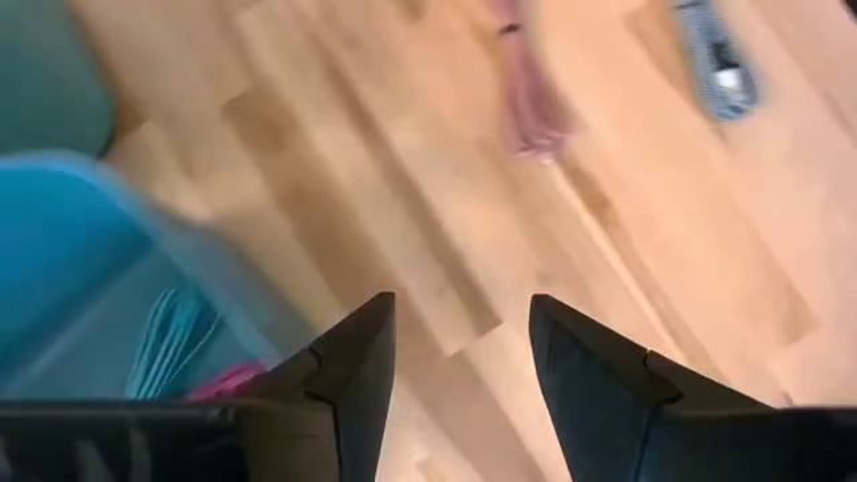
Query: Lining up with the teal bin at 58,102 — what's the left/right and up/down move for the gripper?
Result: Left by 0.267m / up by 0.047m
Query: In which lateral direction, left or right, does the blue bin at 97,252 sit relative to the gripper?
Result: Left
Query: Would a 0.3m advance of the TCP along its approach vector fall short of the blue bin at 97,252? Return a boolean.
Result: False
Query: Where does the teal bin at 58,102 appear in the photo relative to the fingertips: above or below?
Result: Above
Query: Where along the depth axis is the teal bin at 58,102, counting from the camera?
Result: Around 0.294m
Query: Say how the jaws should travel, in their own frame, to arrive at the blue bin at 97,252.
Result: Left by 0.210m / down by 0.036m / forward by 0.142m
